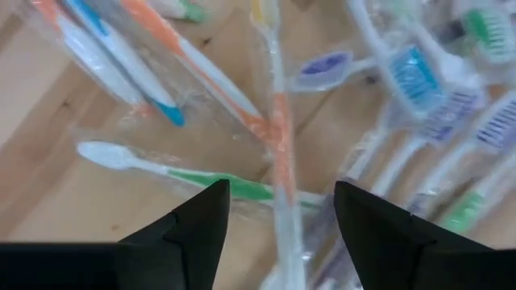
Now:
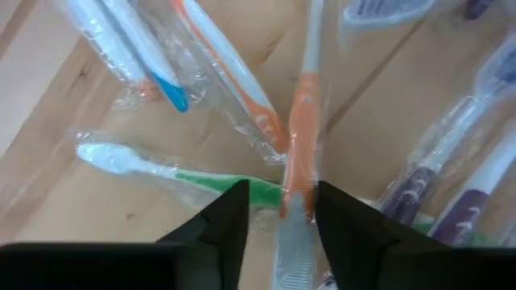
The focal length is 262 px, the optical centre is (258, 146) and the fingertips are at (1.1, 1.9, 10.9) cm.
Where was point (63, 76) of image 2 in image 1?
[46, 104]
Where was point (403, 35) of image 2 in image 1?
[322, 98]
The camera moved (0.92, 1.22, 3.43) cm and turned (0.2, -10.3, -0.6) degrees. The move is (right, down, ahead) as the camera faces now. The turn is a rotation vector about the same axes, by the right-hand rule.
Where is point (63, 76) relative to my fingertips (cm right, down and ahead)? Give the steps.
Same point in image 1: (46, 104)
Lens distortion: small
Without the rotation = (46, 104) rotated by (-0.2, 10.3, 0.6) degrees = (115, 108)
Shift in x = 115 − 63 = 52 px
Pixels from centre = 115 − 258 = -143 px
Depth = (focal length × move right − pixels from centre × move ahead) / shift = (262 × 0.92 − (-143) × 3.43) / 52 = (241.04 − (-490.49)) / 52 = 731.53 / 52 = 14.1 cm
Right of the camera = (x − centre x) × depth / focal length = (63 − 258) × 14.1 / 262 = -10.5 cm
Down from the camera = (y − centre y) × depth / focal length = (76 − 146) × 14.1 / 262 = -3.8 cm
From the fingertips = (right, down, depth) − fingertips = (-10.5, -3.8, 14.1) − (1.1, 1.9, 10.9) = (-11.6, -5.7, 3.2) cm
Is that point where the fingertips would close? no
